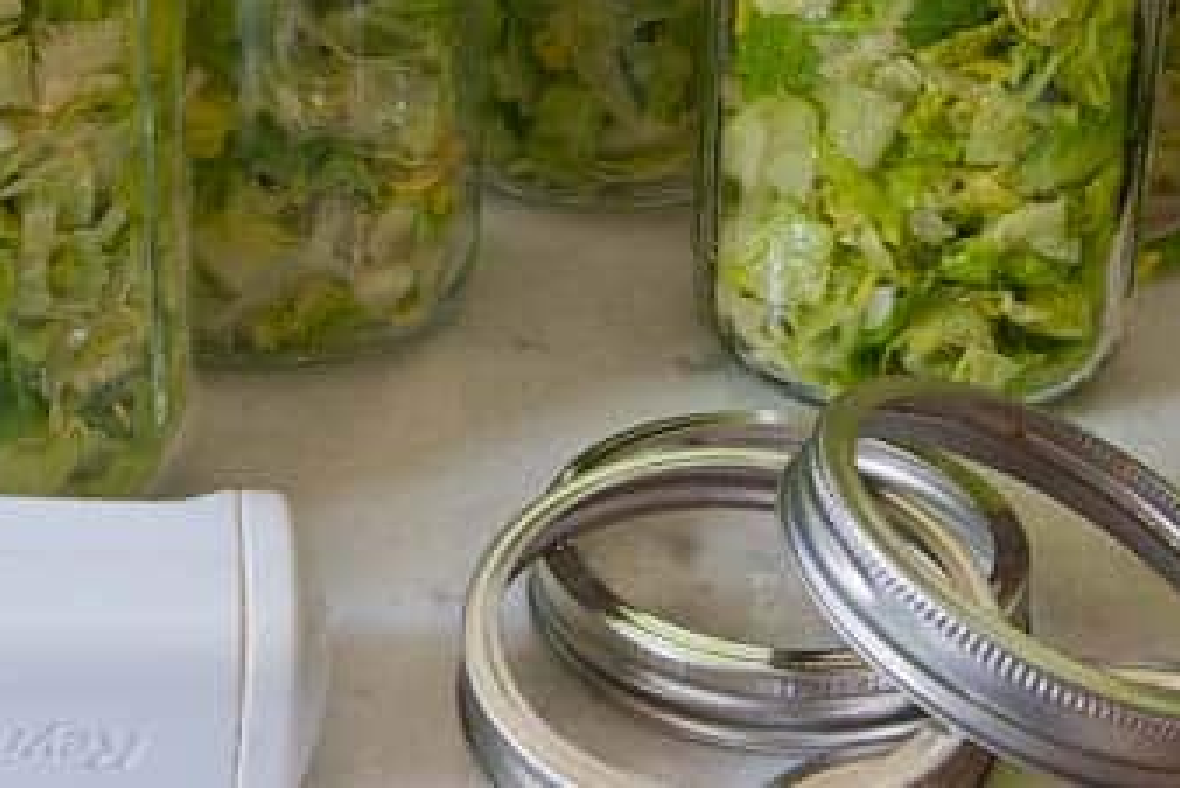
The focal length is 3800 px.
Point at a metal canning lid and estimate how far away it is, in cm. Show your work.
Position in the image: (761, 670)
Edge pixels: (554, 649), (1027, 548)
Apparent size = √((1027 − 554)² + (649 − 548)²) = 484 px
True size ≈ 8.6 cm
Depth = focal length × true size / apparent size = 3800 × 8.6 / 484 = 67.5 cm
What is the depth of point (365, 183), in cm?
78.5
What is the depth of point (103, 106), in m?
0.70
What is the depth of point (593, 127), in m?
0.86
